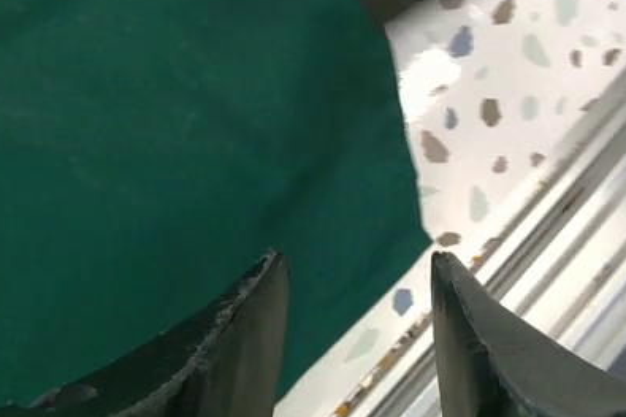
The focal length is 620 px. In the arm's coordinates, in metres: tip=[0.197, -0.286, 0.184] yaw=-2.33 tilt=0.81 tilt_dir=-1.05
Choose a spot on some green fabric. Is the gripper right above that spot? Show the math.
Green fabric: pixel (137, 81)
Spot straight below the gripper: (292, 196)
Offset right in the image ≈ -0.060 m
Offset up in the image ≈ 0.047 m
Image right, in the arm's axes = (cos(yaw), sin(yaw)) = (cos(-2.33), sin(-2.33)) = (-0.688, -0.725)
Image up, in the arm's axes = (-sin(yaw), cos(yaw)) = (0.725, -0.688)
Move = offset right × image right + offset up × image up = -0.060 × (-0.688, -0.725) + 0.047 × (0.725, -0.688) = (0.075, 0.011) m
New position = tip + move = (0.197, -0.286) + (0.075, 0.011) = (0.272, -0.275) m
Distance to move = √(0.075² + 0.011²) = 0.076 m
Lined up (within 0.02 m)? 0.076 ≥ 0.02, so no
